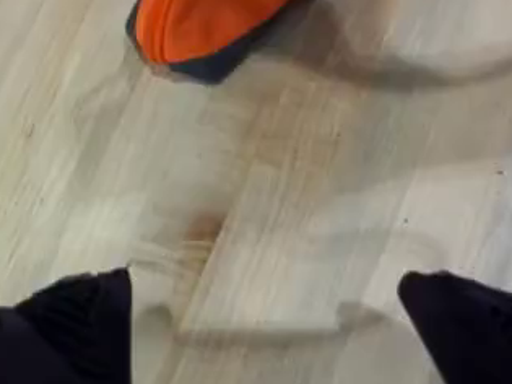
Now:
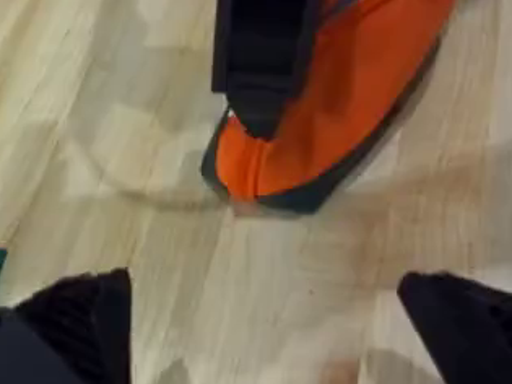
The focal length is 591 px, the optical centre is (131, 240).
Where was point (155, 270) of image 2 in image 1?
[70, 117]
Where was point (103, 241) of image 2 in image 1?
[30, 81]
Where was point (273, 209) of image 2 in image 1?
[182, 73]
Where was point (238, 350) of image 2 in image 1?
[129, 196]
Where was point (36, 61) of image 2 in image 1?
out of view
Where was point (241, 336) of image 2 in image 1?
[134, 184]
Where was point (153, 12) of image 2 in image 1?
out of view
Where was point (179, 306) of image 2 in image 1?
[87, 152]
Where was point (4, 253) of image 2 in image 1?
out of view
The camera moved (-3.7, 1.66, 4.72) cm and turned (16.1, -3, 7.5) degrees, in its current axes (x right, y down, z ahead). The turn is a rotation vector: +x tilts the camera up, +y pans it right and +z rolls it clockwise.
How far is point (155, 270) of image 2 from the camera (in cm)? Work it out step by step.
Match in image 1: (70, 117)
Lens distortion: small
With the camera's turn undone = (70, 117) rotated by (-16.1, 3, -7.5) degrees = (98, 291)
Parallax in x = 98 - 155 = -57 px
Pixels from centre = 98 - 131 = -33 px
Depth = (focal length · move right - pixels from centre · move ahead) / parallax = (591 · (-3.7) - (-33) · 4.72) / (-57) = (-2186.7 - (-155.76)) / (-57) = -2030.94 / (-57) = 35.6 cm
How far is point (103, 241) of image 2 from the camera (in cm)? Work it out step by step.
Match in image 1: (30, 81)
Lens distortion: small
With the camera's turn undone = (30, 81) rotated by (-16.1, 3, -7.5) degrees = (56, 263)
Parallax in x = 56 - 103 = -47 px
Pixels from centre = 56 - 131 = -75 px
Depth = (focal length · move right - pixels from centre · move ahead) / parallax = (591 · (-3.7) - (-75) · 4.72) / (-47) = (-2186.7 - (-354)) / (-47) = -1832.7 / (-47) = 39.0 cm
